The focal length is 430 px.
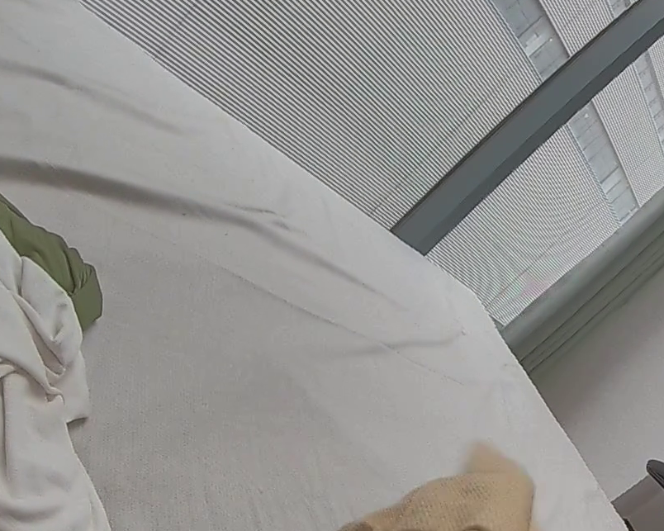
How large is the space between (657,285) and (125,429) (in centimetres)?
226.7

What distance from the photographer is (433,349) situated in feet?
2.737

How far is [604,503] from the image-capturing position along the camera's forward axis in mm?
845

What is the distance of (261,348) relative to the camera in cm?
46.9

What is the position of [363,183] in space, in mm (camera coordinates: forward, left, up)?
(1447, -102, 277)

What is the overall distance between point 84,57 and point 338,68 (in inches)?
28.69

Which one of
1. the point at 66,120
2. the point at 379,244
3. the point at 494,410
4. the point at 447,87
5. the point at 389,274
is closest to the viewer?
the point at 66,120

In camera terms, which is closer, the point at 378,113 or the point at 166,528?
the point at 166,528

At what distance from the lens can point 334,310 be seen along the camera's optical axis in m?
0.653

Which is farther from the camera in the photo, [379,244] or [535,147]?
[535,147]

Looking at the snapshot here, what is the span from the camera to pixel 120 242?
0.433 m

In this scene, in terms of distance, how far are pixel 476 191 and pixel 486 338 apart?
515 millimetres

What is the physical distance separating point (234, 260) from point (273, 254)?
9.4 centimetres

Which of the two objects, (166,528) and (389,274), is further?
(389,274)

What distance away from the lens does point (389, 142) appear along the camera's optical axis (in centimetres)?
138.4

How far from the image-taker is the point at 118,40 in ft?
2.695

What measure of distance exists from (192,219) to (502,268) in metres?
1.440

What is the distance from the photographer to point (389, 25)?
1.159 metres

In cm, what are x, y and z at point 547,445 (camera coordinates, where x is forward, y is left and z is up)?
(88.3, -50.6, -43.6)

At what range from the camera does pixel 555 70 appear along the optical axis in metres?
1.335

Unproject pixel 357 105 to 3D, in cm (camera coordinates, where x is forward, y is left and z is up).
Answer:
(128.5, -6.4, 48.9)

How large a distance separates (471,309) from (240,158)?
91.2cm

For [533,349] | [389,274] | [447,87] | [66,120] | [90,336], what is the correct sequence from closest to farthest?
[90,336] < [66,120] < [389,274] < [447,87] < [533,349]
